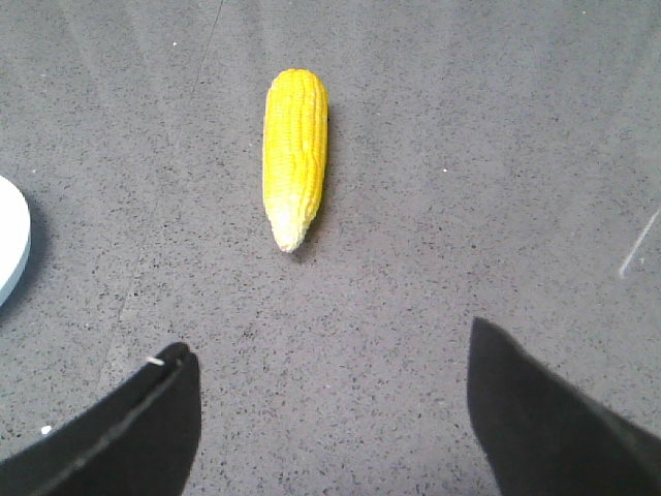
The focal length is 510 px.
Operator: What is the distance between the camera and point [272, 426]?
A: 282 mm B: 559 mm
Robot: A
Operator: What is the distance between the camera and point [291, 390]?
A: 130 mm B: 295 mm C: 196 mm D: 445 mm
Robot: B
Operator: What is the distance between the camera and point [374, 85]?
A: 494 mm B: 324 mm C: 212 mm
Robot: A
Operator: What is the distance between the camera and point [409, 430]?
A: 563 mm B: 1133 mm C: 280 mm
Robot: C
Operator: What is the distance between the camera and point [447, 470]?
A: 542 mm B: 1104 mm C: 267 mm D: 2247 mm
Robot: C
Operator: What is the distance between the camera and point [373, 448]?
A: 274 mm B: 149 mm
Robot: A
